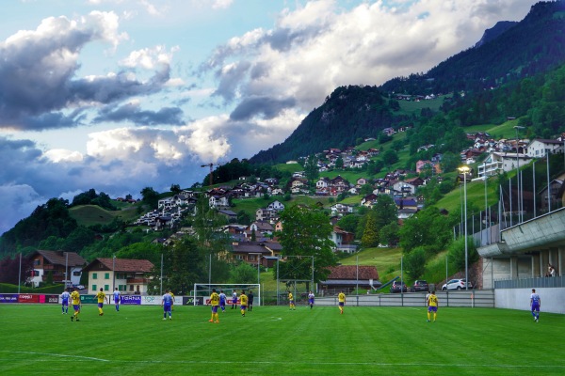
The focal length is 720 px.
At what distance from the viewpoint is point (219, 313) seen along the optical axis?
58.1 meters

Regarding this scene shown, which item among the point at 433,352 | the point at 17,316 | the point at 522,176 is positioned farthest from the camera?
the point at 522,176

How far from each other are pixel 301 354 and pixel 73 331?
1529 cm

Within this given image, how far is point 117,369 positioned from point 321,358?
6.19m

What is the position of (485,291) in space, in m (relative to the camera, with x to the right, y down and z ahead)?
(21.19, 10.87, 74.81)

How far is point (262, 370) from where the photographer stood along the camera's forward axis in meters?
18.5

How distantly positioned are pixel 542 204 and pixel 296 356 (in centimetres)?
4460

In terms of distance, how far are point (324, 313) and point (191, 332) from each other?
25.7 meters

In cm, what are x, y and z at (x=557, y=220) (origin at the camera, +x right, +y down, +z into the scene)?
(2124, 251, 5525)

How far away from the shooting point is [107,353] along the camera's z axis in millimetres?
22500

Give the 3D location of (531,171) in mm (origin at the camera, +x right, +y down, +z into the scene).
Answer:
(22728, -1504, 65375)

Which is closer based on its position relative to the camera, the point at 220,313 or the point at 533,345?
the point at 533,345

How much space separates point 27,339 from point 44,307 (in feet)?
155

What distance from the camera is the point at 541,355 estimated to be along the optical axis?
22.9m

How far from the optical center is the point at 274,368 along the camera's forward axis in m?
18.9

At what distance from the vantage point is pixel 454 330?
34406 millimetres

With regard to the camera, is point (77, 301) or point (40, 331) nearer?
point (40, 331)

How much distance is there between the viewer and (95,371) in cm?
1822

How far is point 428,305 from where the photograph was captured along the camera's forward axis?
139 feet

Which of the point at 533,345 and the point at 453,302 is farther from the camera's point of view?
the point at 453,302

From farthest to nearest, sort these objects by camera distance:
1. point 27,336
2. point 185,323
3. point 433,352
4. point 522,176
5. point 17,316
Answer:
point 522,176 → point 17,316 → point 185,323 → point 27,336 → point 433,352

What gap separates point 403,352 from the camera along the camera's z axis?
23578mm

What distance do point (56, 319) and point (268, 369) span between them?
30.9m
